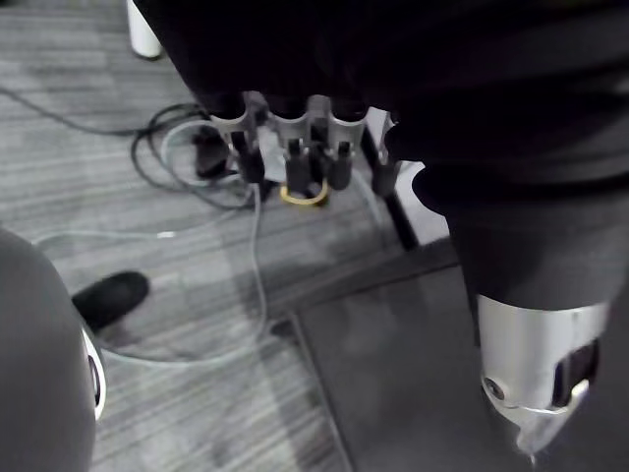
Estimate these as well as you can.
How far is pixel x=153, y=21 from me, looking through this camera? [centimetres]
7.0 centimetres

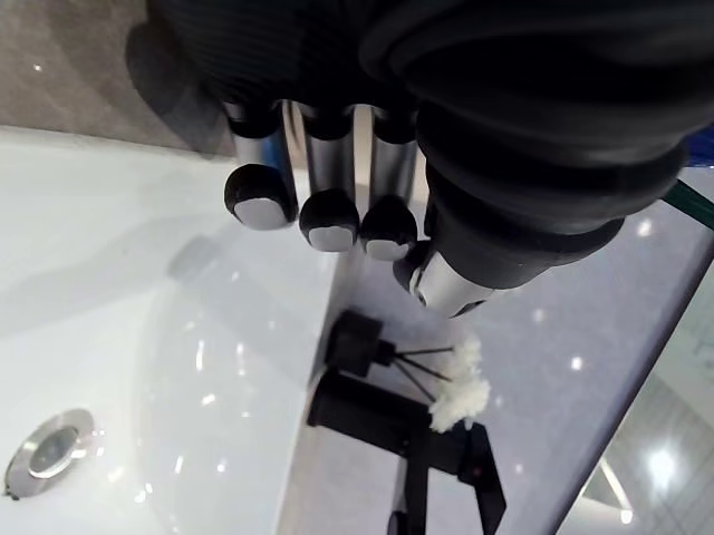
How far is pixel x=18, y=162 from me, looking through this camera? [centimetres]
11.4 centimetres

